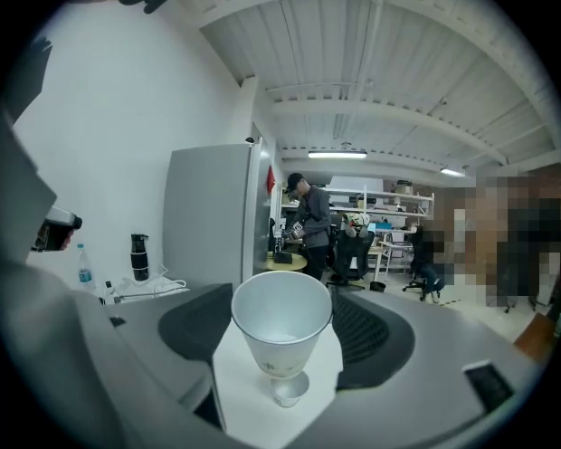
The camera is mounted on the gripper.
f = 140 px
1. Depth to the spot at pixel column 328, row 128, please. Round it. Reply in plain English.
It's roughly 224 centimetres from the lens.
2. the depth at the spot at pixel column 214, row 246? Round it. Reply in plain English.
It's about 62 centimetres away.
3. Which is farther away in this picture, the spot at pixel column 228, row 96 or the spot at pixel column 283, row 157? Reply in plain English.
The spot at pixel column 283, row 157 is more distant.
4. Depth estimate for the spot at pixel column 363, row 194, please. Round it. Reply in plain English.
Looks like 284 centimetres.
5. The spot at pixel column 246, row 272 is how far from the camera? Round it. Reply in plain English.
About 61 centimetres.
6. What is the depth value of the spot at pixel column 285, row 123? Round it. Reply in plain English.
226 centimetres or so.
